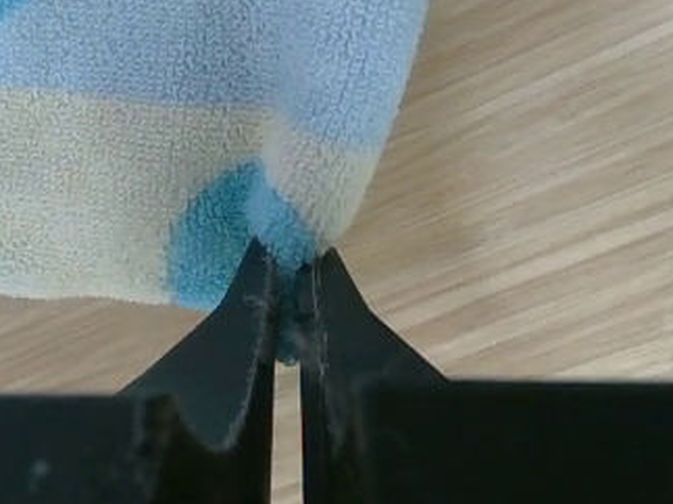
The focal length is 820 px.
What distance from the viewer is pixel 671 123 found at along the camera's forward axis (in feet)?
0.50

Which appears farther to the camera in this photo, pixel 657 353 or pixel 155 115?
pixel 657 353

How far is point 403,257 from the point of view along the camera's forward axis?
0.17 meters

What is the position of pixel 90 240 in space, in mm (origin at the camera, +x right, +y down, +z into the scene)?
(-49, -2, 162)

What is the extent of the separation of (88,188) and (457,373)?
0.282 feet

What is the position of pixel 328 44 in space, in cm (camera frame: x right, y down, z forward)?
(-0.1, -3.4, 13.2)

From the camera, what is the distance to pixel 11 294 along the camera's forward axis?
0.17 meters

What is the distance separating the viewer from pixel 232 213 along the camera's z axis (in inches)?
6.12

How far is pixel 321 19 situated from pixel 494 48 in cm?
3.5

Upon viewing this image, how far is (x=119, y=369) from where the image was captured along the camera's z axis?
186 mm

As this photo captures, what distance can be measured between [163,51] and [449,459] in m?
0.12

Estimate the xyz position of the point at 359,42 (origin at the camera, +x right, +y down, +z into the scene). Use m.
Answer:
(0.004, -0.034, 0.131)

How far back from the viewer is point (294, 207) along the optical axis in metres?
0.14

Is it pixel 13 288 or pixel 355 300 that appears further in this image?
pixel 13 288

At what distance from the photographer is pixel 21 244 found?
6.44 inches

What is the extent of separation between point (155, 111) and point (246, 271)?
1.67 inches

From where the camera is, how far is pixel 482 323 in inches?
6.83

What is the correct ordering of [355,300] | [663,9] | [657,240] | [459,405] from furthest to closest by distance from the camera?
[657,240]
[663,9]
[355,300]
[459,405]

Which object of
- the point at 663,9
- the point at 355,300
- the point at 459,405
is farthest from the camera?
the point at 663,9

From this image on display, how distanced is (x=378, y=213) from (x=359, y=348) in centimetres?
7.2

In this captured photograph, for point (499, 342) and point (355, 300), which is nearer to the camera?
point (355, 300)

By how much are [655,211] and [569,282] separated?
2.2 cm

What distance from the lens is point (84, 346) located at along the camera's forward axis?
18.4 cm
